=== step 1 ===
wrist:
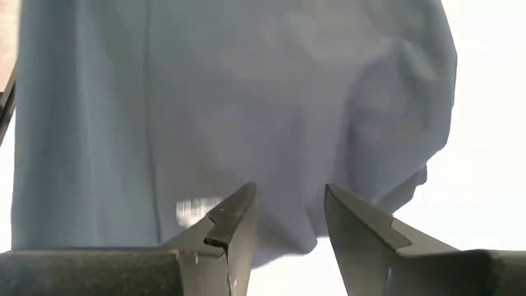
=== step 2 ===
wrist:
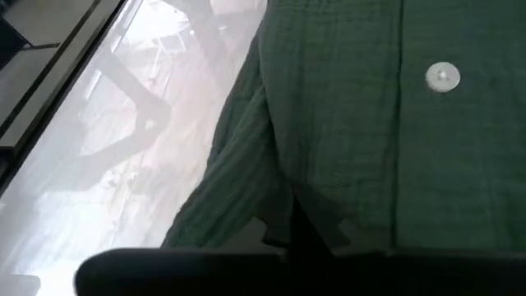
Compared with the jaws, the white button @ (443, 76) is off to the right.
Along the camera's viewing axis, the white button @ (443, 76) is 12 cm out.
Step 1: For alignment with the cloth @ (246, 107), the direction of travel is left.
